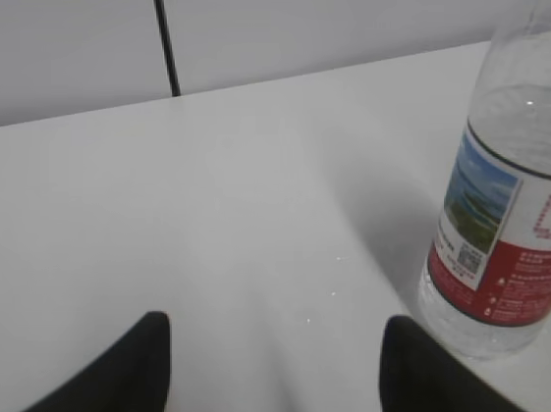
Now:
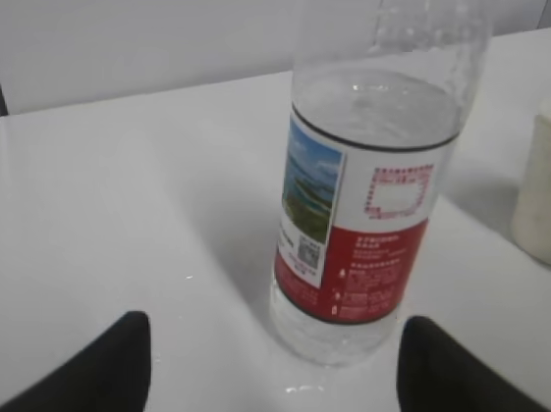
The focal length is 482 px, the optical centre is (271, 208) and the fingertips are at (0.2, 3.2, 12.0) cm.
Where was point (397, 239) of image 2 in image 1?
out of view
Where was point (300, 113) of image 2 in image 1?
[476, 135]
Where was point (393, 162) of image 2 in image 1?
out of view
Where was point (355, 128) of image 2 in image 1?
[533, 158]
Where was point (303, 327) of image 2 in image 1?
[452, 320]
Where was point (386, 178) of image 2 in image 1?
out of view
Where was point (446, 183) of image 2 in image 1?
out of view
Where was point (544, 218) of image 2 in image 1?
out of view
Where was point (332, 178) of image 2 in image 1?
[504, 198]
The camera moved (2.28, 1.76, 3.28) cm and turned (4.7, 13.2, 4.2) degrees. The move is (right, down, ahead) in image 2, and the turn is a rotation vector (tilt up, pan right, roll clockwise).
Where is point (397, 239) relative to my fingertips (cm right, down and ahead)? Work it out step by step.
Match in image 1: out of view, so can't triangulate
Depth by eye: about 17.5 cm
Right of the camera = (x - centre x) * depth / focal length = (397 - 271) * 17.5 / 482 = 4.6 cm
Down from the camera = (y - centre y) * depth / focal length = (239 - 208) * 17.5 / 482 = 1.1 cm
From the fingertips = (right, down, depth) - fingertips = (4.6, 1.1, 17.5) - (0.2, 3.2, 12.0) = (4.4, -2.1, 5.5) cm
Between the fingers? no
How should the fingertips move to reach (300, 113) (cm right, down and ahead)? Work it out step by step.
Match in image 1: (476, 135)
Lens distortion: small
Corrected for the turn = (476, 135) rotated by (-4.7, -13.2, -4.2) degrees = (349, 169)
Shift in y = 169 - 113 = 56 px
Pixels from centre = 169 - 208 = -39 px
Depth = (focal length * move down - pixels from centre * move ahead) / shift = (482 * 1.76 - (-39) * 3.28) / 56 = (848.32 - (-127.92)) / 56 = 976.24 / 56 = 17.4 cm
Right of the camera = (x - centre x) * depth / focal length = (300 - 271) * 17.4 / 482 = 1.0 cm
Down from the camera = (y - centre y) * depth / focal length = (113 - 208) * 17.4 / 482 = -3.4 cm
From the fingertips = (right, down, depth) - fingertips = (1.0, -3.4, 17.4) - (0.2, 3.2, 12.0) = (0.8, -6.6, 5.4) cm
Between the fingers? no
